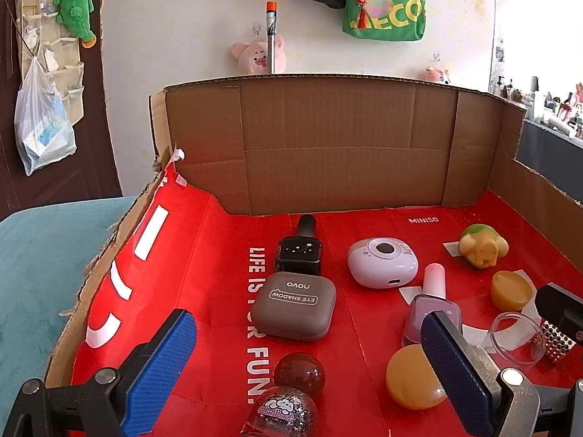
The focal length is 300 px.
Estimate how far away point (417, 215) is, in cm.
30.6
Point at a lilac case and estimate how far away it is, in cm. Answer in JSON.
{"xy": [383, 261], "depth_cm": 20.3}
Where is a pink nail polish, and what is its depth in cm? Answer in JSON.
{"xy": [429, 304], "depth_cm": 17.2}
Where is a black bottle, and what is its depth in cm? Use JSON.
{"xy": [300, 251], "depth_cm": 22.0}
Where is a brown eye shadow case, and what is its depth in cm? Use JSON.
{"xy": [296, 305], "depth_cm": 17.5}
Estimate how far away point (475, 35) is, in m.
1.00
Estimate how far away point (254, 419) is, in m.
0.11
